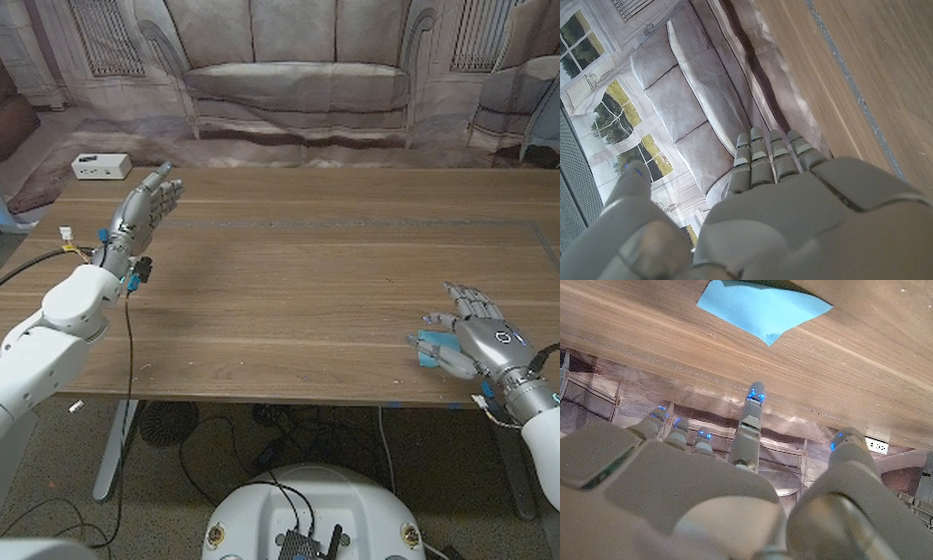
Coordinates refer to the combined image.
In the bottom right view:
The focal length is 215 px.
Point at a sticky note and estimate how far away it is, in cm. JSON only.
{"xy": [764, 308], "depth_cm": 15.2}
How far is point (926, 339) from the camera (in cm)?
14.8
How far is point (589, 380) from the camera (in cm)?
68.2
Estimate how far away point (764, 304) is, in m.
0.148
